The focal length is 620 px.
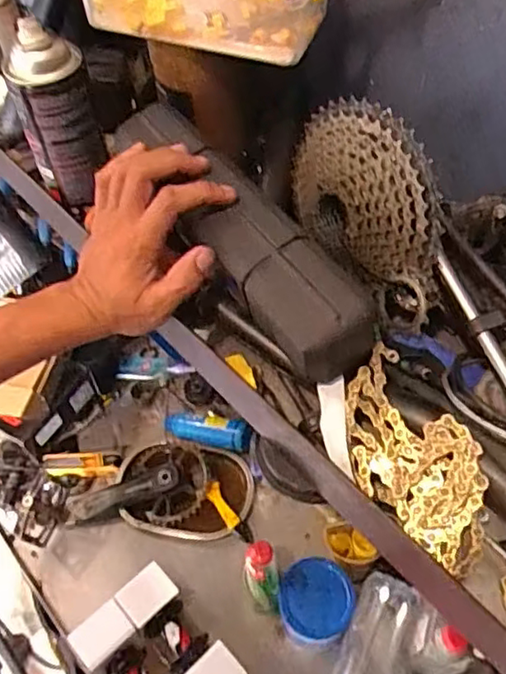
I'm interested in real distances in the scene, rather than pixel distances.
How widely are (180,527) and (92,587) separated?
0.499 ft

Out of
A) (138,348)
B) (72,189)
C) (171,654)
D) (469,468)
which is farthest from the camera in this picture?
(138,348)

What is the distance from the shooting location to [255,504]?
1048mm

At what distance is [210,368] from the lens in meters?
0.472

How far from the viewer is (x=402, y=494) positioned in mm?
408

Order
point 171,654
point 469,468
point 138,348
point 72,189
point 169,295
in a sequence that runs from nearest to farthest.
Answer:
point 469,468 → point 169,295 → point 72,189 → point 171,654 → point 138,348

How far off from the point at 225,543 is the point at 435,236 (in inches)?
27.10

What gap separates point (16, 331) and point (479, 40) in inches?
15.88

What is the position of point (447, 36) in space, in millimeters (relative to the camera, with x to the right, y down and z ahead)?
(150, -232, 459)

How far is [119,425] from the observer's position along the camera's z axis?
112.4 centimetres

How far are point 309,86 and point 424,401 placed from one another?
0.306 metres

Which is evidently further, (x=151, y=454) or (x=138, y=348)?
(x=138, y=348)

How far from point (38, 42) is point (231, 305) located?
25.2 centimetres

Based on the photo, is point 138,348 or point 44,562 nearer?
point 44,562

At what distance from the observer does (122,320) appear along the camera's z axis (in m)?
0.472

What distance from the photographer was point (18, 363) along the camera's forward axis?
465 millimetres

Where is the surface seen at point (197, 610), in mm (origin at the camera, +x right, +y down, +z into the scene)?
(-81, 402, 950)

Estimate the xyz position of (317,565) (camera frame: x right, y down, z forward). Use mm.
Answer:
(90, 315, 883)

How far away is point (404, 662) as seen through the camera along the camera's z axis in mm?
835

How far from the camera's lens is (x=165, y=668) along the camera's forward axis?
86.8 cm

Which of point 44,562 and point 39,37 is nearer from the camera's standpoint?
point 39,37

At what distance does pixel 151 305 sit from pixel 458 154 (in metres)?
0.278

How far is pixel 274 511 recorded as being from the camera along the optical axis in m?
1.043
